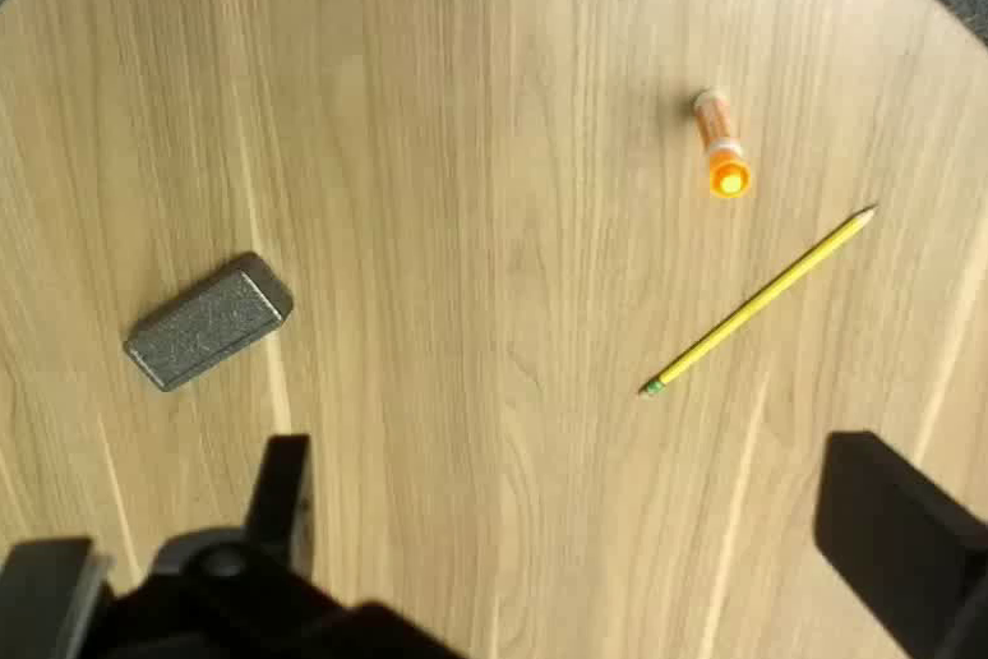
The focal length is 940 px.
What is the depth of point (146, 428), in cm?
76.8
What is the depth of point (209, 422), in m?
0.750
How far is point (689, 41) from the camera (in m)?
0.523
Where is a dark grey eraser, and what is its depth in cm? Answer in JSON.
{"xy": [209, 325], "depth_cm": 66.3}
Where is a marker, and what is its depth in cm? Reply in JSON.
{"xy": [718, 143], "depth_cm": 49.8}
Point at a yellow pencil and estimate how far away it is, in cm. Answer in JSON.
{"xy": [761, 296], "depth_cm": 59.3}
